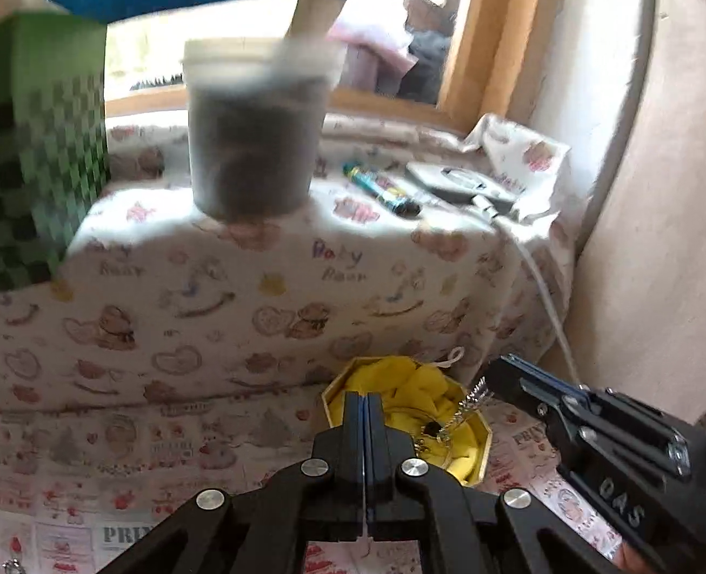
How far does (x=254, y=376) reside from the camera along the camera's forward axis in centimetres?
23.9

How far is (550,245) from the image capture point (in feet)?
0.83

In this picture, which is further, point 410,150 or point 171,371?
point 410,150

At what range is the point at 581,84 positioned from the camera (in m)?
0.23

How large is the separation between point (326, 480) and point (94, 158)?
0.24 metres

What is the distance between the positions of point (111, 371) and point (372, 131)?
0.28m

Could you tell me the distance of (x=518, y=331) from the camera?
1.122 ft

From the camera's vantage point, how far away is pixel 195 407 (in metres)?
0.22

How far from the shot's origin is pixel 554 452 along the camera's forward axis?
253 mm

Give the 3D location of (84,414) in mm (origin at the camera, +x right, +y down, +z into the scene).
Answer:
(-218, 97, 187)

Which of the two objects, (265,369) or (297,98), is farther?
(265,369)

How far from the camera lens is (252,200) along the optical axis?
6.93 inches

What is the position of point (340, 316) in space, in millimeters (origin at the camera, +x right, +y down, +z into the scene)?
(-8, 21, 229)

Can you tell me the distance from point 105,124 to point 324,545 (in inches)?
13.01

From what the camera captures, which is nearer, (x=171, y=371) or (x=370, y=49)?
(x=171, y=371)

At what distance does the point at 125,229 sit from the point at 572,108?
399 mm

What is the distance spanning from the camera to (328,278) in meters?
0.20
